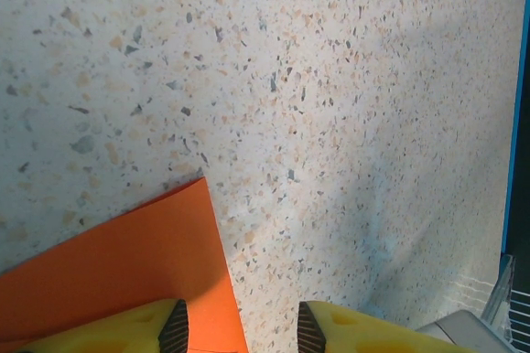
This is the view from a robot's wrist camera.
the layered orange paper at (156, 252) L/R:
left
depth reading for the layered orange paper at (156, 252):
9cm
tool-frame up/down offset to the layered orange paper at (156, 252):
up 2cm
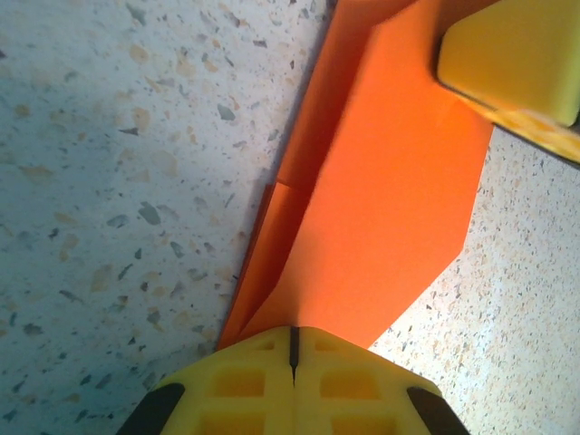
the creased bright orange paper sheet at (383, 226) L/R:
right
depth reading for the creased bright orange paper sheet at (383, 226):
11cm
tool-frame up/down offset to the creased bright orange paper sheet at (383, 226):
up 2cm
